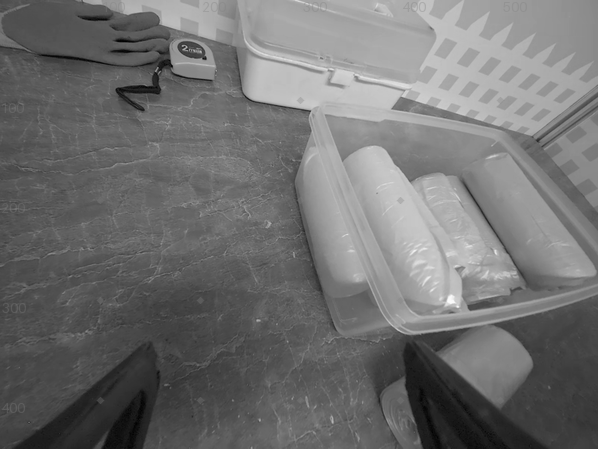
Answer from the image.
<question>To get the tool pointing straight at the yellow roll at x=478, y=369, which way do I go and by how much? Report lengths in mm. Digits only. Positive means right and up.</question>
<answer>157, -100</answer>
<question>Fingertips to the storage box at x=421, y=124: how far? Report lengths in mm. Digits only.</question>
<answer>298</answer>
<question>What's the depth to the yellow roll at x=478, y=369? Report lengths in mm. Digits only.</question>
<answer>196</answer>
